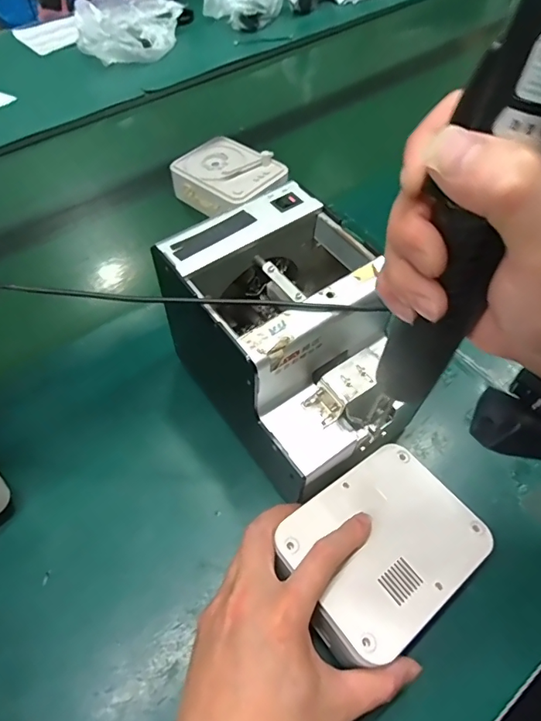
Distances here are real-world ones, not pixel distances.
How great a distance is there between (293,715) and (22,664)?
20.1 cm

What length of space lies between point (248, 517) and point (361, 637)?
128 mm

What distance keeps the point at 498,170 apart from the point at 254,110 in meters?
1.08

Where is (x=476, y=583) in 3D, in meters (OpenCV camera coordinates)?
(0.159, 0.172, 0.361)

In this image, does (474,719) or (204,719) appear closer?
(204,719)

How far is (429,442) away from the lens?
40.6cm

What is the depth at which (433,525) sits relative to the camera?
0.32 m

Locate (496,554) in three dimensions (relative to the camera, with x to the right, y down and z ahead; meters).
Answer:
(0.177, 0.152, 0.367)

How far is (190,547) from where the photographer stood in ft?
1.18

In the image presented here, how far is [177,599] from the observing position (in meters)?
0.34

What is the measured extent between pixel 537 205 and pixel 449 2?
51.51 inches

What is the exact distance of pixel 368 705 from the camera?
0.26m

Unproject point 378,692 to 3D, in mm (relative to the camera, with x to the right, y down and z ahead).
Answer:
(61, 188, 263)

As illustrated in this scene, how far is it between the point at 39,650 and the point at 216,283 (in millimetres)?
286

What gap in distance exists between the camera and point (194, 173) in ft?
1.89

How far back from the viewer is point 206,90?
3.451 feet

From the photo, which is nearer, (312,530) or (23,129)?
(312,530)

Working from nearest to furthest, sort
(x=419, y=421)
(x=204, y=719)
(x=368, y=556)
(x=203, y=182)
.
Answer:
(x=204, y=719) → (x=368, y=556) → (x=419, y=421) → (x=203, y=182)

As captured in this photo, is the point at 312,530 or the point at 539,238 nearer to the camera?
the point at 539,238

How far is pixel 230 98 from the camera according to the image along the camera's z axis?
3.488 feet

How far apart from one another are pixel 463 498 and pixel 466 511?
6.2 centimetres

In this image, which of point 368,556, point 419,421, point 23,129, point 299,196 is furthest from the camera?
point 23,129

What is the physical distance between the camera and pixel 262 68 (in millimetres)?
1023
